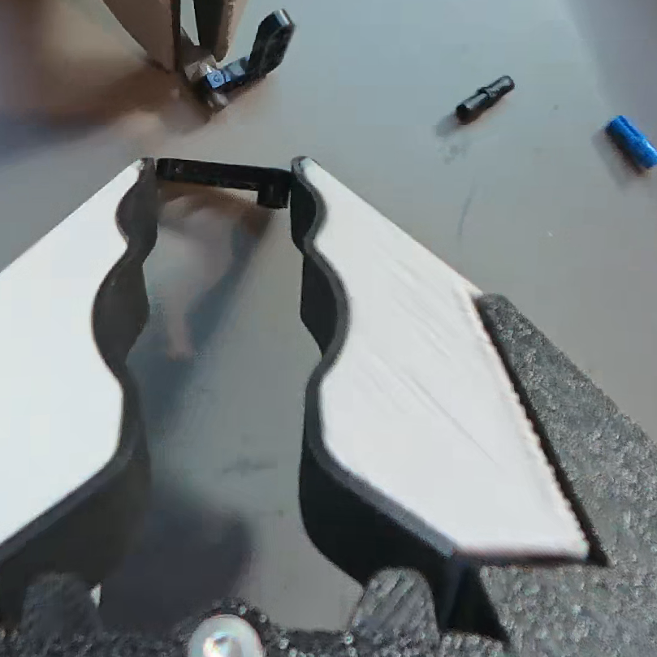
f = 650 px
**Question:** Work out how far the short black beam at (222, 176) is from the camera's viewpoint. No need to be exact. Reply in plain English.
**Answer:** The short black beam at (222, 176) has a depth from the camera of 15 cm.

**Question:** From this vantage point, how far off is the point at (395, 376)? No need to be exact. Reply in plain English.
**Answer:** Looking through the camera, the point at (395, 376) is about 9 cm away.

**Question:** i need the depth for the point at (278, 486)
No need to be exact. Reply in plain English.
**Answer:** The camera sees the point at (278, 486) at a depth of 15 cm.

**Question:** How much distance separates the camera from the point at (523, 602)? No need to be exact. Reply in plain English.
**Answer:** The camera sees the point at (523, 602) at a depth of 7 cm.

**Question:** How much distance separates the camera from the point at (41, 140)? No need to be exact. Reply in plain English.
**Answer:** The image puts the point at (41, 140) at a depth of 14 cm.

